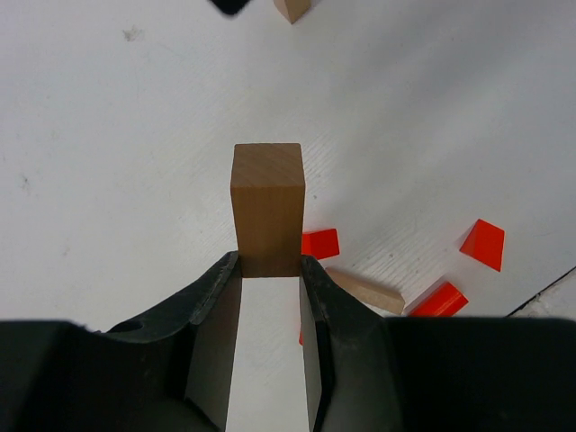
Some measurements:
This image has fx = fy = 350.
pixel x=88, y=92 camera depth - 35.8 centimetres
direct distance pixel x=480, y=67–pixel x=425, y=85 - 4.7 centimetres
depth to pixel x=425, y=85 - 30.9 centimetres
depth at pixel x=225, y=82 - 33.7 centimetres
